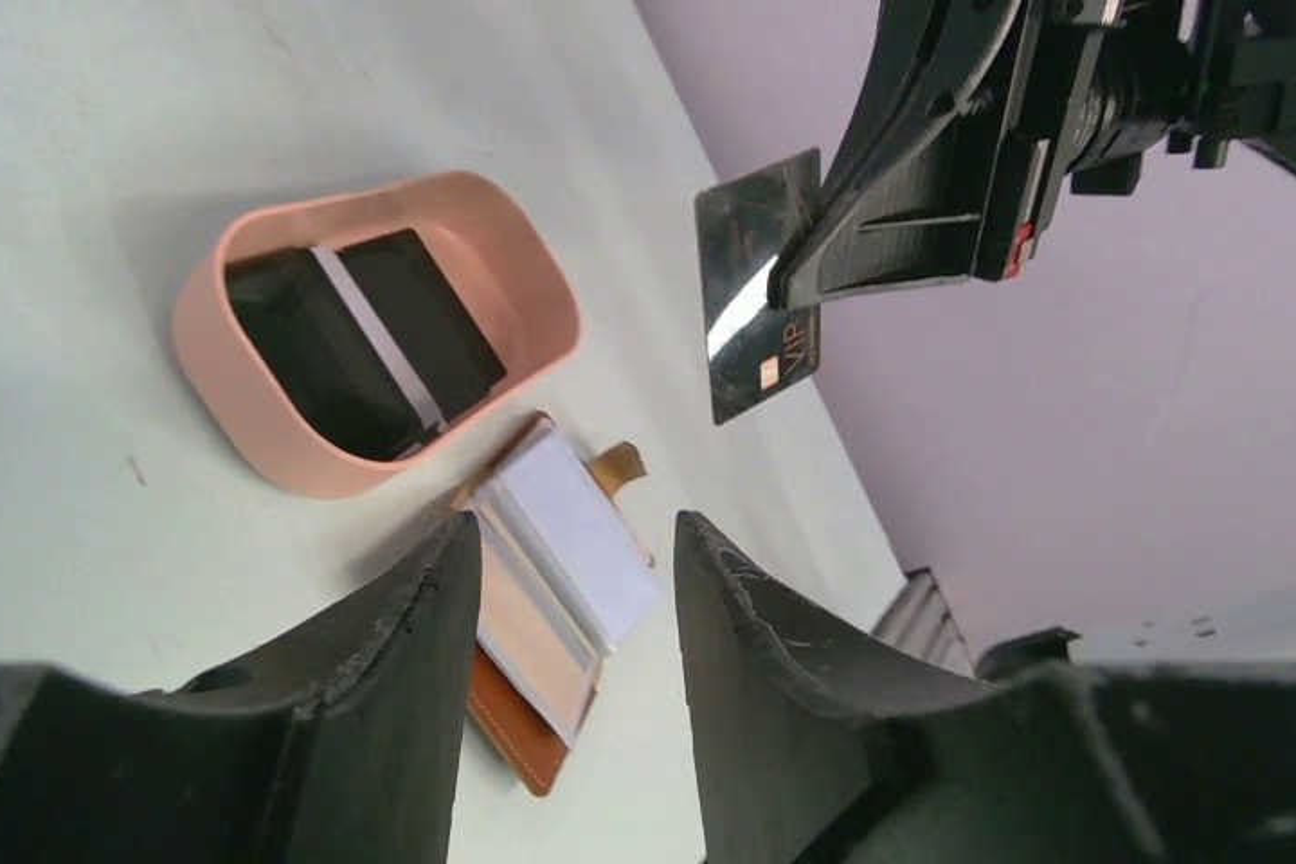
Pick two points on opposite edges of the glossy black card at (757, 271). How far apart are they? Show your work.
Real size ~ 8.1 cm
Edge pixels: (757, 171), (757, 404)
Apparent size = 404 - 171 = 233 px
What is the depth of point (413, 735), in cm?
8.5
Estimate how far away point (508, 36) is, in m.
0.547
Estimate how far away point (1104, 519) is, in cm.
68.7
